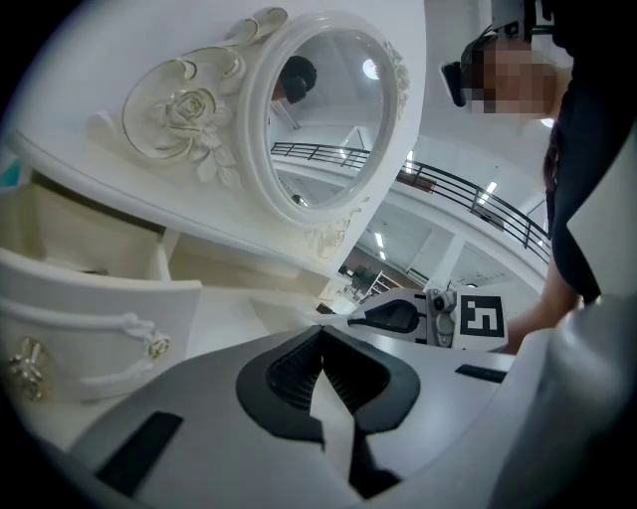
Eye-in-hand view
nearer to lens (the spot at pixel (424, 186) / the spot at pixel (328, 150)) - The spot at pixel (424, 186)
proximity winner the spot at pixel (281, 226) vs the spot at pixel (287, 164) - The spot at pixel (281, 226)
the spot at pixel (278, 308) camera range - 0.26 m
